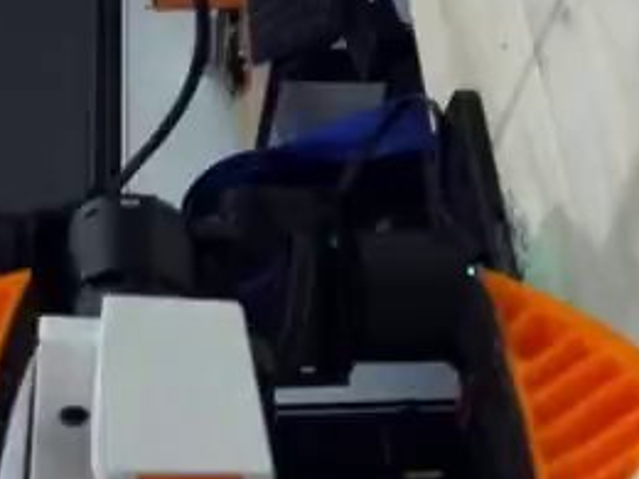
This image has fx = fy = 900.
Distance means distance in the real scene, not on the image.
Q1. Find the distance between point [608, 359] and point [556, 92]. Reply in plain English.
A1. About 24.6 cm, straight-line.

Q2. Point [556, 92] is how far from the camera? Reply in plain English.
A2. Estimated at 37.7 cm.

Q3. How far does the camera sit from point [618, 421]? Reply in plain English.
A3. Looks like 13.8 cm.

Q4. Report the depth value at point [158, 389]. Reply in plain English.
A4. Roughly 17.5 cm from the viewpoint.

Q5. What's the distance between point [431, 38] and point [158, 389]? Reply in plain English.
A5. I get 40.1 cm.

